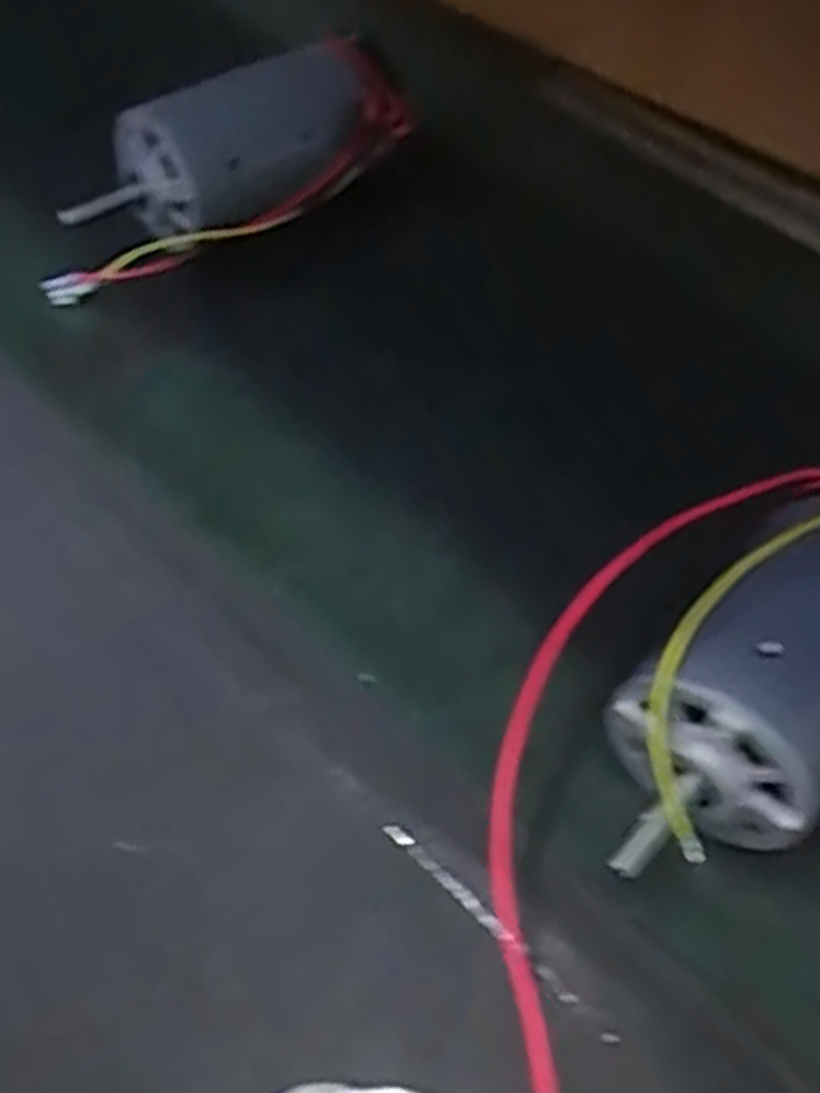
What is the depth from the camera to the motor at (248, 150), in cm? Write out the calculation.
Opposite edges: (57, 218), (396, 90)
Real size parallel to the image plane ≈ 19.5 cm
Apparent size = √((396 - 57)² + (218 - 90)²) = 362 px
Focal length ≈ 1110 px
Distance = focal length · real size / apparent size = 1110 · 19.5 / 362 = 59.8 cm
